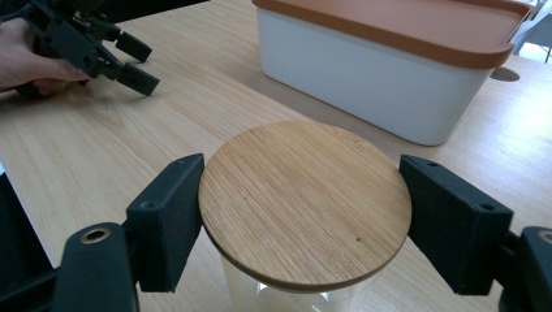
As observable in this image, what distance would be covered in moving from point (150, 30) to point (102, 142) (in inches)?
11.79

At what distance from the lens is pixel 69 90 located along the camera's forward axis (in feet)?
1.10

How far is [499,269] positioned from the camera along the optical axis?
6.5 centimetres

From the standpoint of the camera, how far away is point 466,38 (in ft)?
0.76

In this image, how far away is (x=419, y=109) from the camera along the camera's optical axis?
24.8 cm

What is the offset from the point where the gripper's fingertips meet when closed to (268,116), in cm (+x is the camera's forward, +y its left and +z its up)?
(19.0, 1.5, 5.1)

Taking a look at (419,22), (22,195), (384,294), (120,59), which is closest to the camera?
(384,294)

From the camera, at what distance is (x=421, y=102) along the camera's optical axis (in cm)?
24.3

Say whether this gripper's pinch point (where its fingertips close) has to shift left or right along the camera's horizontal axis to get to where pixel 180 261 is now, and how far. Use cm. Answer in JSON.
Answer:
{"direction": "left", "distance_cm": 3.3}

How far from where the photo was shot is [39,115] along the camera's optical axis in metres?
0.30

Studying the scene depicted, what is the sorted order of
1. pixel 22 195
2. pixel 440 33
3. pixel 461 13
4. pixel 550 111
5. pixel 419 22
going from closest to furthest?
pixel 22 195 → pixel 440 33 → pixel 419 22 → pixel 461 13 → pixel 550 111

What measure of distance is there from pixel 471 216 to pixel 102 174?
25.7 cm

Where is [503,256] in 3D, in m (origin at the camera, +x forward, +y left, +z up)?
(0.064, -0.052, -0.023)

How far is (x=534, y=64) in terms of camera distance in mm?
405

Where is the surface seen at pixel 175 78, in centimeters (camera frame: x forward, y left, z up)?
(36.1, 12.8, 10.0)

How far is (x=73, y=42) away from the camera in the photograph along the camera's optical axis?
26.4cm

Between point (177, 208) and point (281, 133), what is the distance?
0.04 metres

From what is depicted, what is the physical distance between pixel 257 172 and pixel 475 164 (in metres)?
0.25

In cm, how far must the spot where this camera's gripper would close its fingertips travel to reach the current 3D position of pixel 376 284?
10.9

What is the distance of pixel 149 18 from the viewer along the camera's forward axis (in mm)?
525

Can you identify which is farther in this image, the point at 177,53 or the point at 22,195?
the point at 177,53

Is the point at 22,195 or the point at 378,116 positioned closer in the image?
the point at 22,195

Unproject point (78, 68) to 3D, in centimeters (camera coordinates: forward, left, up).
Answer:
(26.9, 18.8, 8.5)

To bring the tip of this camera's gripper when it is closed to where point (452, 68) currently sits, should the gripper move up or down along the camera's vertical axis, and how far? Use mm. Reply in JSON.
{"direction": "up", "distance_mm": 75}

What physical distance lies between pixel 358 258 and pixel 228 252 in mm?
29

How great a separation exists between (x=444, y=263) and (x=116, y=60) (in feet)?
1.05
